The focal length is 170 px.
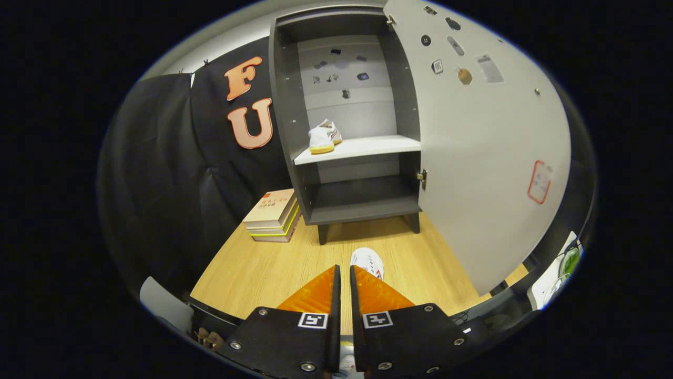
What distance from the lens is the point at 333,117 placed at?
0.579 metres

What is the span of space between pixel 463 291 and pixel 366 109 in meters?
0.711

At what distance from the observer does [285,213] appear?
567 mm

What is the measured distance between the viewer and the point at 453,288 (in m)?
0.273

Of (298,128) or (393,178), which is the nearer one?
(298,128)

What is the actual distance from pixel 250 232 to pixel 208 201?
1.722 ft

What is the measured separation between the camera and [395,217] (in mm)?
603

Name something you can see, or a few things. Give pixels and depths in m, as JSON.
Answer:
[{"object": "grey shoe cabinet", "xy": [294, 105], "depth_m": 0.423}, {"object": "wooden table", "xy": [242, 268], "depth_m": 0.444}]

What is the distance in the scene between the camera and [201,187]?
761 mm

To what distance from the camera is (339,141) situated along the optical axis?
50.7cm

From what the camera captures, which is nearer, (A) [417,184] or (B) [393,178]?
(A) [417,184]

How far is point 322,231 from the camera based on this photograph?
0.532m

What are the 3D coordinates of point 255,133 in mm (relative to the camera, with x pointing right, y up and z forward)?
(-446, 376, 765)

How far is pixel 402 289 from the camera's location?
12.61 inches

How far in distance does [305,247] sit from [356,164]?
0.404 m

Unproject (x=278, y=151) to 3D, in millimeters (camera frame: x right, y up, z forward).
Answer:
(-324, 263, 819)

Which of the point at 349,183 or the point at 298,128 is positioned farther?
the point at 349,183

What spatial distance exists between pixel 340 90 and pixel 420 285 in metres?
0.744
